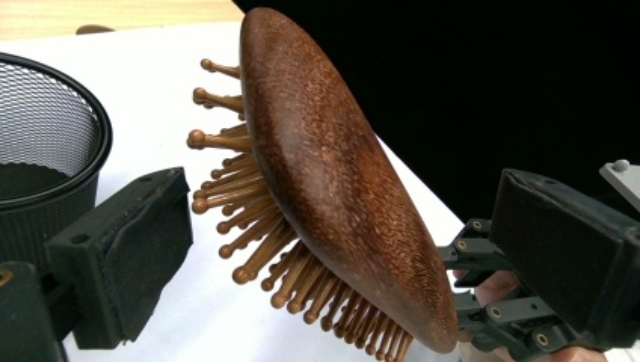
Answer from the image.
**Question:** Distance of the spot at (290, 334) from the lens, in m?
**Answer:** 0.265 m.

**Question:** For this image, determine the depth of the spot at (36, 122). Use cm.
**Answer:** 19.6 cm.

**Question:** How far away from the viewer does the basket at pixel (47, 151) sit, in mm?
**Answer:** 217 mm.

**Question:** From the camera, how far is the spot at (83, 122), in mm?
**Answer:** 184 mm.

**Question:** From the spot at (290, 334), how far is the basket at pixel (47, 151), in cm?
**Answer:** 21.9 cm.

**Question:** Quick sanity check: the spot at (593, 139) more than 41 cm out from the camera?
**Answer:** Yes.

